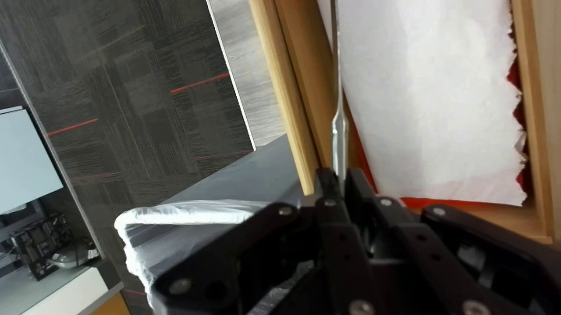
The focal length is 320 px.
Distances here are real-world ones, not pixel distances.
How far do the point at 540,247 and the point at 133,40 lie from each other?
168.9 centimetres

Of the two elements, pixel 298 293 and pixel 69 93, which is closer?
pixel 298 293

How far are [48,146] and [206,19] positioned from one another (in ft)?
5.40

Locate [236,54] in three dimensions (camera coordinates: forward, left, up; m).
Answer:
(1.264, 0.183, 0.407)

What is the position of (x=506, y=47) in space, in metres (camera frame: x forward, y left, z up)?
(0.230, -0.160, 0.079)

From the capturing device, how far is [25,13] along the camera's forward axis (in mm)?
1802

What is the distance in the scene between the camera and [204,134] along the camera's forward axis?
149.7 cm

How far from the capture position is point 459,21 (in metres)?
0.24

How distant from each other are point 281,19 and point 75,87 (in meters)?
1.98

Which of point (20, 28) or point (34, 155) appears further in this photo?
point (34, 155)

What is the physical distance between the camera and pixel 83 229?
7.848 feet

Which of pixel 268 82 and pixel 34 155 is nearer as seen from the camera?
pixel 268 82

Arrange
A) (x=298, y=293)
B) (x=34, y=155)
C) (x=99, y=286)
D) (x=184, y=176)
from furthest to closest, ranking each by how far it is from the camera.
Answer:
(x=99, y=286)
(x=34, y=155)
(x=184, y=176)
(x=298, y=293)

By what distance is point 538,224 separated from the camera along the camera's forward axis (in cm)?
24.4

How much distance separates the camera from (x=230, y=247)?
0.10m

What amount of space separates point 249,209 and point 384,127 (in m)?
0.24

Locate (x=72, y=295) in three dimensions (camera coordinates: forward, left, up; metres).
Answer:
(2.147, 1.402, -0.918)

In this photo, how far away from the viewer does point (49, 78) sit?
1913 mm

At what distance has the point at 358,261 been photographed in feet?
0.29

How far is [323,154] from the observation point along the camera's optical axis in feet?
0.96

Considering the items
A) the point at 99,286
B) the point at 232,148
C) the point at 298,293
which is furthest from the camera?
the point at 99,286

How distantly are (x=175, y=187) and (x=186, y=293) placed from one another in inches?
68.79

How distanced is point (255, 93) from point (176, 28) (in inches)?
17.67
